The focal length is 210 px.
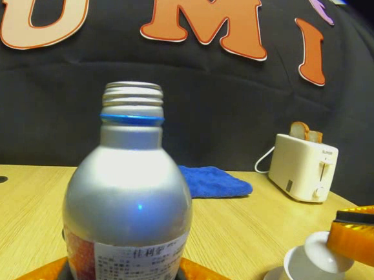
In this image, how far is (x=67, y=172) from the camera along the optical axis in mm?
437

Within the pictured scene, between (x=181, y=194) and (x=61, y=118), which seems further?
(x=61, y=118)

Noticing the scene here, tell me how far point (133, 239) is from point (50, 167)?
50.7 centimetres

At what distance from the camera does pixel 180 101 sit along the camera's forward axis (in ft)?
1.745

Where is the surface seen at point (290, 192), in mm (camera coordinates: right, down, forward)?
(283, 135, 486)

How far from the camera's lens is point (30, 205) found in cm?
25.3

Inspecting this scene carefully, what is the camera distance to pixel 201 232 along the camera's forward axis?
276mm

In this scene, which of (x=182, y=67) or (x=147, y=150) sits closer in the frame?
(x=147, y=150)

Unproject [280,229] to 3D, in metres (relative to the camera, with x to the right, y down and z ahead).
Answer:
(0.182, 0.162, 0.313)

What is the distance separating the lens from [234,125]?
0.608 m

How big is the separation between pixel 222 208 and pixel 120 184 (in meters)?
0.330

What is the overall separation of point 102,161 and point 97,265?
0.173 ft

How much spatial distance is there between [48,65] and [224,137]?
1.696 feet

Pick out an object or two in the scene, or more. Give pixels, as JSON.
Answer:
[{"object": "smooth silver metal water bottle", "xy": [127, 215]}]

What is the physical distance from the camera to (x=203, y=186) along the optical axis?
43.8cm

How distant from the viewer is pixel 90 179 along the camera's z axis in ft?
0.240

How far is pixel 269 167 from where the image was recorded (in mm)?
674
